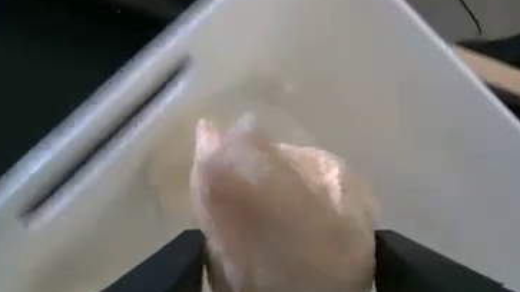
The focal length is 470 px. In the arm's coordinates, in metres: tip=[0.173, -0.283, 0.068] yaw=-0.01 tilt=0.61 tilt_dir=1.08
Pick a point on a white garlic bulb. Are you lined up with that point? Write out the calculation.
White garlic bulb: at (280, 228)
Where the gripper would land if lowered vertically: (300, 259)
Offset right in the picture ≈ -0.007 m
Offset up in the picture ≈ 0.007 m
Picture right, in the arm's axes = (cos(yaw), sin(yaw)) = (cos(-0.01), sin(-0.01)) = (1.000, -0.010)
Picture up, in the arm's axes = (-sin(yaw), cos(yaw)) = (0.010, 1.000)
Move = offset right · picture right + offset up · picture up = -0.007 · (1.000, -0.010) + 0.007 · (0.010, 1.000) = (-0.007, 0.007) m
New position = tip + move = (0.173, -0.283) + (-0.007, 0.007) = (0.166, -0.276) m
Length of the move = √((-0.007)² + 0.007²) = 0.010 m
Lined up (within 0.02 m)? 0.010 < 0.02, so yes
